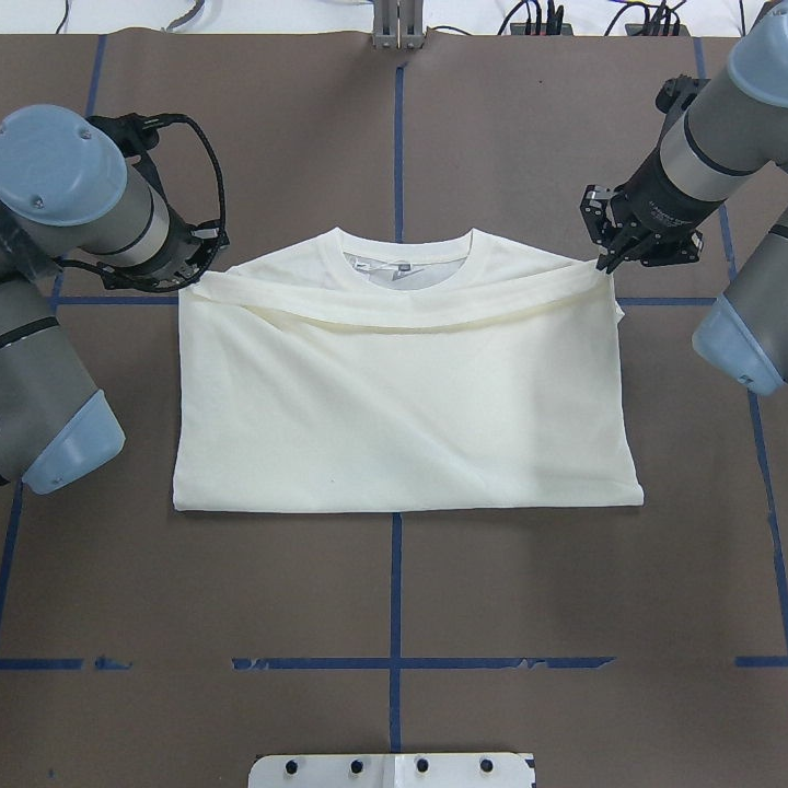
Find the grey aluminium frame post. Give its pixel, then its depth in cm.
(397, 23), 98.9 cm
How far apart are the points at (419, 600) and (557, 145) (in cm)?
59.2
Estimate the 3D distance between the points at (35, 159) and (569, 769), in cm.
67.8
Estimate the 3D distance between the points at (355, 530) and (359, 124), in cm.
52.4
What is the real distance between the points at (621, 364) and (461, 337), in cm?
17.9
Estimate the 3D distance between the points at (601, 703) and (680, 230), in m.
0.455
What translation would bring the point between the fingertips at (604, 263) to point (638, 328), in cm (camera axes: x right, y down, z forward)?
5.7, 6.4, 7.1
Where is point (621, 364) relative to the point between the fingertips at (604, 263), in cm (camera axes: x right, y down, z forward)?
2.3, 10.8, 2.0
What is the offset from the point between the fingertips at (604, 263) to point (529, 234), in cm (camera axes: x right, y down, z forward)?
-6.4, -5.4, 11.4
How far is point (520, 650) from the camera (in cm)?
76.1
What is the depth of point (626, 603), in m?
0.785
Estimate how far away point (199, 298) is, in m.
0.829
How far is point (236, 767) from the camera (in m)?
0.718
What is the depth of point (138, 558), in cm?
79.2
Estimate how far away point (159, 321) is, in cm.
88.9
